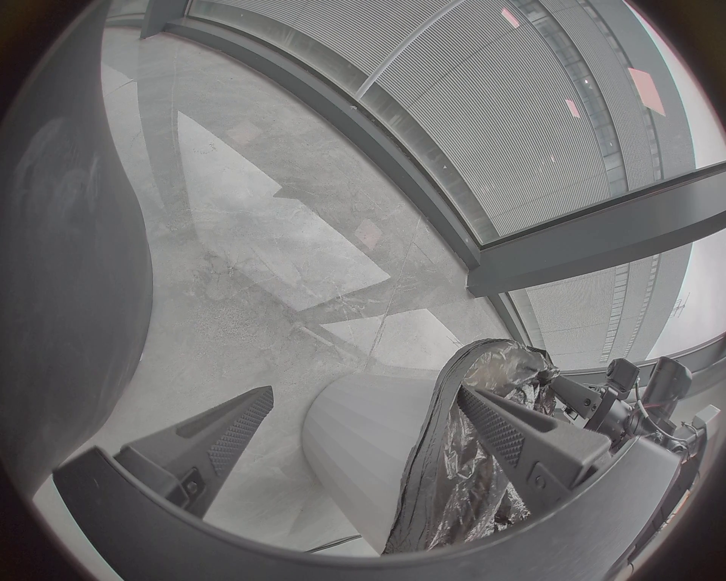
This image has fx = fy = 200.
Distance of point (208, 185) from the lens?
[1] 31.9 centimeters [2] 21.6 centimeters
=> [2]
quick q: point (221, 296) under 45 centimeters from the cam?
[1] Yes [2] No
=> [1]
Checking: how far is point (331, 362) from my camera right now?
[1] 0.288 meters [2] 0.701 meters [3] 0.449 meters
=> [1]
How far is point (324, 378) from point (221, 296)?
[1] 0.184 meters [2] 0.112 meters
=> [1]
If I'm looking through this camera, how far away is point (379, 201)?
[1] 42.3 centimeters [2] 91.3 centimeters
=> [1]
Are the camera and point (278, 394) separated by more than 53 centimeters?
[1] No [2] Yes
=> [1]
